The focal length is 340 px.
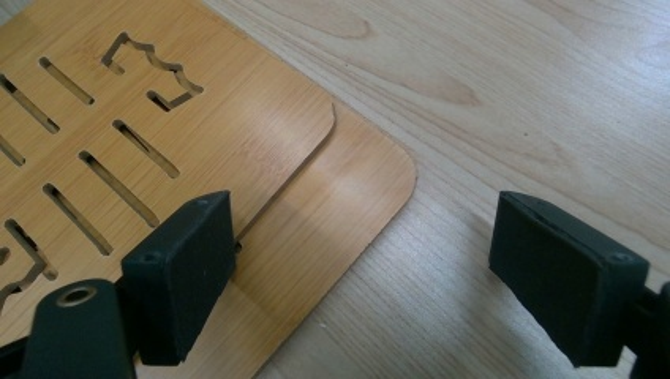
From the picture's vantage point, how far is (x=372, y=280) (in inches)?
4.08

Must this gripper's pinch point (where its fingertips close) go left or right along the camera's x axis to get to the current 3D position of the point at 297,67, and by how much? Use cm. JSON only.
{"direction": "left", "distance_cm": 2.3}

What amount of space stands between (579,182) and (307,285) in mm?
92

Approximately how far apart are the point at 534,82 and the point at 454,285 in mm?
80

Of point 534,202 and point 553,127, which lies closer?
point 534,202

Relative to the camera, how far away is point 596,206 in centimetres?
10.6

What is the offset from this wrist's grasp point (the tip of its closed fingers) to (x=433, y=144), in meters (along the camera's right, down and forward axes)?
(0.025, -0.022, 0.006)

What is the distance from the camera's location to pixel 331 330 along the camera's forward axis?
99 millimetres

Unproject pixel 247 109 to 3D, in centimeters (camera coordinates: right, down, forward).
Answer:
(-3.0, -2.8, 11.9)

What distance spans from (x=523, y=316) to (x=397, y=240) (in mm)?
41

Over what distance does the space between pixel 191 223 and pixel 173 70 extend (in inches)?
3.43

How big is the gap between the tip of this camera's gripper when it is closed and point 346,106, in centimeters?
3.9

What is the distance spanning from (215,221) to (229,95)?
0.06 metres

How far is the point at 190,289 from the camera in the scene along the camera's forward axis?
64 mm

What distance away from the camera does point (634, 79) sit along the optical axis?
0.12 metres

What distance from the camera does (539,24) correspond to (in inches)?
5.22

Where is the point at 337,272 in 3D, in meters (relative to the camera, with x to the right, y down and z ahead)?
(0.001, 0.024, 0.098)

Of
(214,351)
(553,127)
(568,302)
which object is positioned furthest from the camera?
(553,127)

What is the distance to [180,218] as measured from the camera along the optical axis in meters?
0.07

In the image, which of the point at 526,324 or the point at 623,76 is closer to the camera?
the point at 526,324

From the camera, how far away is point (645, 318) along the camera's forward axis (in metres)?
0.06

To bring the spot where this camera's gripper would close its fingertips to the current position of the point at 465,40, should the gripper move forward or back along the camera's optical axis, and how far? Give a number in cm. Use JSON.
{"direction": "forward", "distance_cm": 2.0}

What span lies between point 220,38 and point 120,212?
7.3 cm

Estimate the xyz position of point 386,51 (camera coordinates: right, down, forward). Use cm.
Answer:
(2.0, -5.4, 13.3)

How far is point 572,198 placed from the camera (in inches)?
4.25

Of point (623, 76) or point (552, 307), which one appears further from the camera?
point (623, 76)

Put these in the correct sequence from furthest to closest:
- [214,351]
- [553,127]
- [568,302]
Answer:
[553,127]
[214,351]
[568,302]
